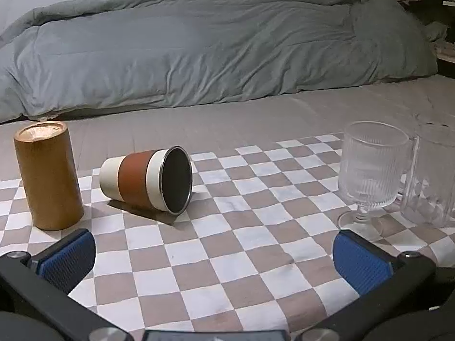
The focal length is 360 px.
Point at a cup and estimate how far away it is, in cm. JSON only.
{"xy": [149, 180], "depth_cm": 40.8}
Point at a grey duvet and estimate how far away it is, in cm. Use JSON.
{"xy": [117, 53], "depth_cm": 108.2}
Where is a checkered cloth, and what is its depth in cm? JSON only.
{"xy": [245, 259], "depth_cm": 36.0}
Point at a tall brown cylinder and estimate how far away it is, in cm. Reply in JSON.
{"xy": [44, 152], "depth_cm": 37.2}
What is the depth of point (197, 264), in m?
0.356
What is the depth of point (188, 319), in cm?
28.5
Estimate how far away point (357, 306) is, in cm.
7.1
